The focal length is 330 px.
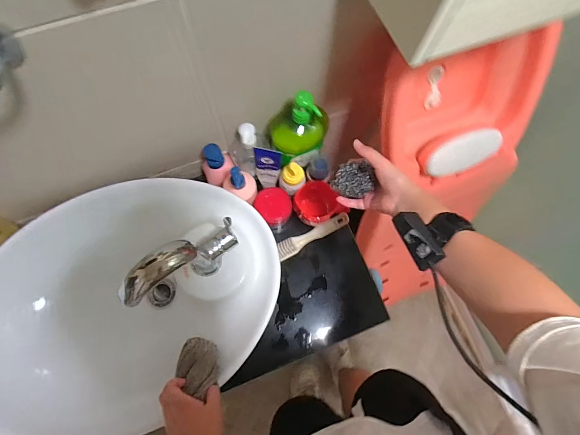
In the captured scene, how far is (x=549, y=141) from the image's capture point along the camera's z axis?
65.2 cm

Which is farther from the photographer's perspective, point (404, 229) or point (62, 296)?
point (62, 296)

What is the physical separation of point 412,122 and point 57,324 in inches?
32.80

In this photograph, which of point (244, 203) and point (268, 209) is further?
point (268, 209)

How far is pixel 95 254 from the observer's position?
0.676 meters

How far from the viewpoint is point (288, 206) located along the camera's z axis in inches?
28.97

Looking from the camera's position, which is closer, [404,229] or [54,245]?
[404,229]

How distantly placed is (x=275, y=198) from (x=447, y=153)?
368 millimetres

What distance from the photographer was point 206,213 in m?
0.665

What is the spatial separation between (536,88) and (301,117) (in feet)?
1.549

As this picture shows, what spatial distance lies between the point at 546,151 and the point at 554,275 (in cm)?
25.3

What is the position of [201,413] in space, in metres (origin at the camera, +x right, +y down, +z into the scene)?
(-0.133, 0.294, 0.505)

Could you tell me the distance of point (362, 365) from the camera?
129.8 cm

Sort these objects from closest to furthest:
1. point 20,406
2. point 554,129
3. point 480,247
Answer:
point 480,247
point 20,406
point 554,129

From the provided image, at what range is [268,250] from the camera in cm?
63.5

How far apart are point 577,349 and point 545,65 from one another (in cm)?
60.4

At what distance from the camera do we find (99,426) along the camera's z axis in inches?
23.90

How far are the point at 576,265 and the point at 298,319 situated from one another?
0.556m

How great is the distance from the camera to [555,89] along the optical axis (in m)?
0.627

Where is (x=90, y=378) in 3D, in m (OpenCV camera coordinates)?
(-0.379, 0.305, 0.634)

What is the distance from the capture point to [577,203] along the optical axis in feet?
2.051

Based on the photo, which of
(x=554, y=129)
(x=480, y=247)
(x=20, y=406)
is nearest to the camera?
(x=480, y=247)

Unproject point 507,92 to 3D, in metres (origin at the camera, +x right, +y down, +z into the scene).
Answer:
(0.453, -0.262, 0.693)
